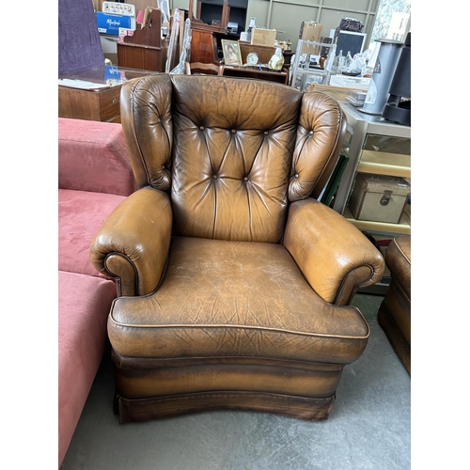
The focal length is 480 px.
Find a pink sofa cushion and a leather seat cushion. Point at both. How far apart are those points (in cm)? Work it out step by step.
Pink sofa cushion: at (79, 346), depth ≈ 122.1 cm
Leather seat cushion: at (234, 308), depth ≈ 128.9 cm
Difference across the image ≈ 40.7 cm
Depth difference = 128.9 - 122.1 = 6.8 cm
Total distance = sqrt(difference across the image^2 + depth difference^2) = sqrt(40.7^2 + 6.8^2) = 41.3 cm
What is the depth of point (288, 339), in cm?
127.8
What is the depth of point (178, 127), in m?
1.63
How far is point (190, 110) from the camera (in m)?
1.62
